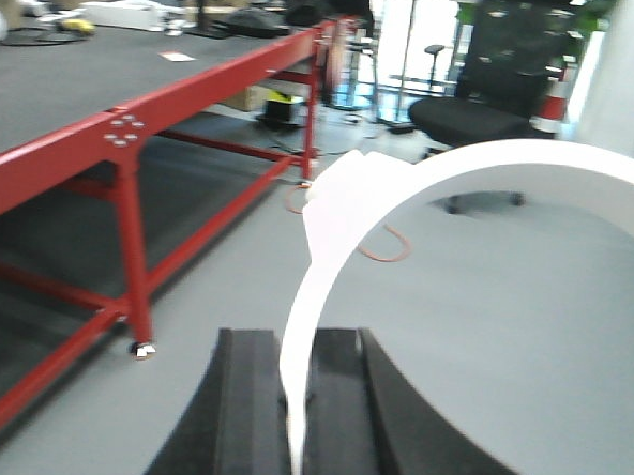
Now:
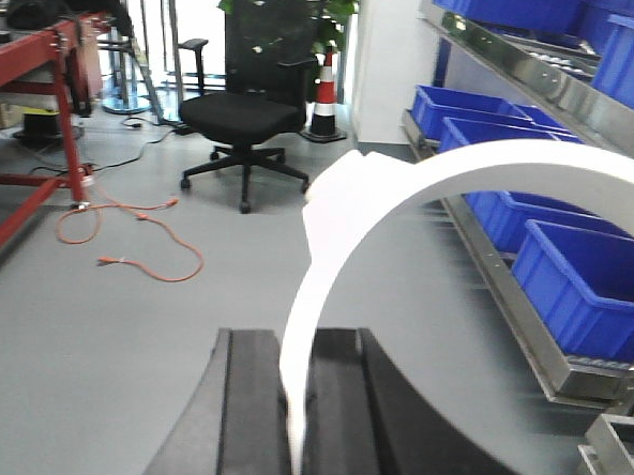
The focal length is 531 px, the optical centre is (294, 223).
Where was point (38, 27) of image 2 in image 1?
[307, 24]
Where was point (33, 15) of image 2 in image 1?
[308, 14]
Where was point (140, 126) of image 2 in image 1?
[358, 122]
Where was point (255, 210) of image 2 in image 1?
[462, 212]
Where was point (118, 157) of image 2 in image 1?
[336, 147]
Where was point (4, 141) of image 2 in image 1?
[247, 122]
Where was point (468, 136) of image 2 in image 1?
out of view
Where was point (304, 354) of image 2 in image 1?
on the gripper
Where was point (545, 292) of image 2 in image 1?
out of view
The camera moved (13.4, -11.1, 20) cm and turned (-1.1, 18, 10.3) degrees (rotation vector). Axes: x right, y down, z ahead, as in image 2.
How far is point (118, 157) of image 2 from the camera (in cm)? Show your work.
Same point in image 1: (336, 147)
Lens distortion: small
With the camera's turn undone = (336, 147) rotated by (1.1, -18, -10.3) degrees = (152, 143)
Disparity in x = 152 − 118 = 34 px
Pixels from centre = 152 − 294 = -142 px
Depth = (focal length × move right − pixels from centre × move ahead) / disparity = (531 × 13.4 − (-142) × 20) / 34 = (7115.4 − (-2840)) / 34 = 9955.4 / 34 = 292.8 cm
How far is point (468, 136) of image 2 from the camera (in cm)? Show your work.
Same point in image 1: out of view, so can't triangulate
Estimated depth ≈ 218.3 cm
